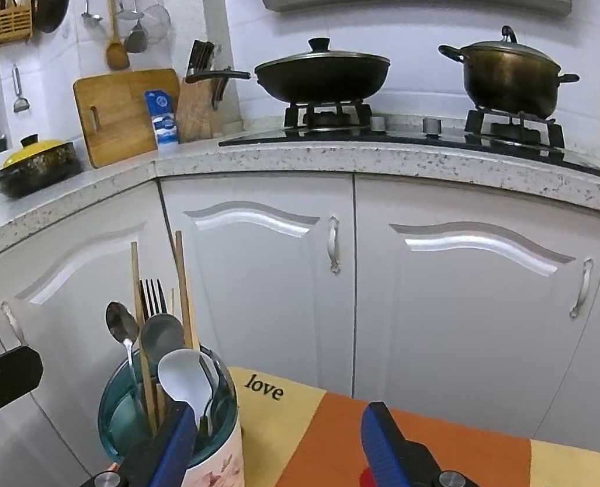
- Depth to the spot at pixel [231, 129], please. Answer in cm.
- 121.8 cm
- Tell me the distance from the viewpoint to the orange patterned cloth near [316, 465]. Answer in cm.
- 31.9 cm
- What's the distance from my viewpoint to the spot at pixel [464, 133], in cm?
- 78.0 cm
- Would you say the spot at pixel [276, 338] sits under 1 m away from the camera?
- yes
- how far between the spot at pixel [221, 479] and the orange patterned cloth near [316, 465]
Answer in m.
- 0.123 m
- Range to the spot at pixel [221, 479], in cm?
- 23.7 cm
